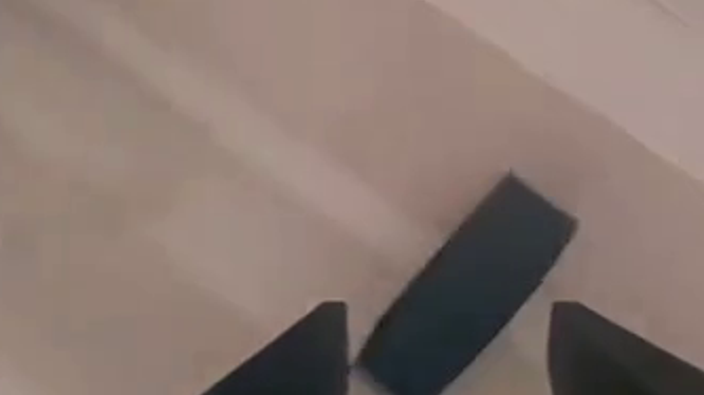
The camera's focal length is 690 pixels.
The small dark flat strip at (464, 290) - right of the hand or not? yes
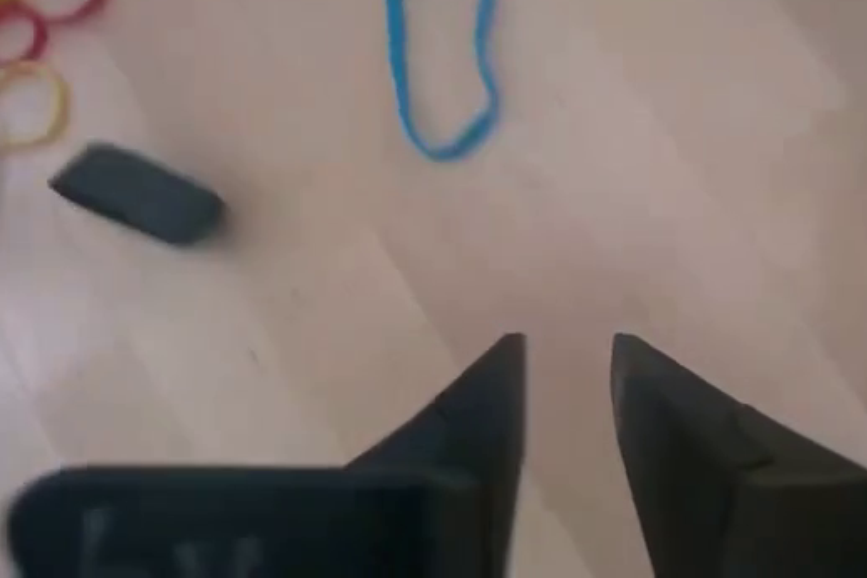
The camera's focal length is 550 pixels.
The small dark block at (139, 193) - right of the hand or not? no
